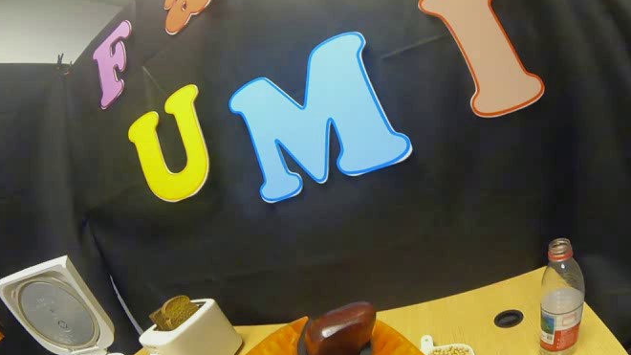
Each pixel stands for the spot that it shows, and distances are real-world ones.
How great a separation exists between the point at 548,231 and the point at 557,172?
130 mm

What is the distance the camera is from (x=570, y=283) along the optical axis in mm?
241

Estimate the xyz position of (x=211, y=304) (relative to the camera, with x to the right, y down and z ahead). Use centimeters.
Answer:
(-24.4, 33.2, 62.8)

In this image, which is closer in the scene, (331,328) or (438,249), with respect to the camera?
(331,328)

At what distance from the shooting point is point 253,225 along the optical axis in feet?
2.285

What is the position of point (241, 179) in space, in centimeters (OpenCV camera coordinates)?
(-17.1, 0.4, 69.4)

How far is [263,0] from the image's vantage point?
61.2 centimetres

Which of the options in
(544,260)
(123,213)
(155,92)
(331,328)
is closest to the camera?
(331,328)

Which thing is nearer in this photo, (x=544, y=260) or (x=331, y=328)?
(x=331, y=328)

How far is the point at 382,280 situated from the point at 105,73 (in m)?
1.183

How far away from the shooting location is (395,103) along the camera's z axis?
53.0 cm

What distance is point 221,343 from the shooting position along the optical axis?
1.928 ft

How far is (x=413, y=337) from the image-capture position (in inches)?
18.97

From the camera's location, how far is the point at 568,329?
238 mm

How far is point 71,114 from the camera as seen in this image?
38.92 inches

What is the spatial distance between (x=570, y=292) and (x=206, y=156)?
2.532 feet

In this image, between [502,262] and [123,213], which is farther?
[123,213]

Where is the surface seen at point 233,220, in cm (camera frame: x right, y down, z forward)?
(-19.8, 11.7, 71.8)

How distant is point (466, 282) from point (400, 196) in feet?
0.827

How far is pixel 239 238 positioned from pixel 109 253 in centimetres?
67.2

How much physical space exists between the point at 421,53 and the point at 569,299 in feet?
1.656

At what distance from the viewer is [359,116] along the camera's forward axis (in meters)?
0.557

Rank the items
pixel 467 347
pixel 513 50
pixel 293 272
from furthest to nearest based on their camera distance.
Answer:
pixel 293 272, pixel 513 50, pixel 467 347
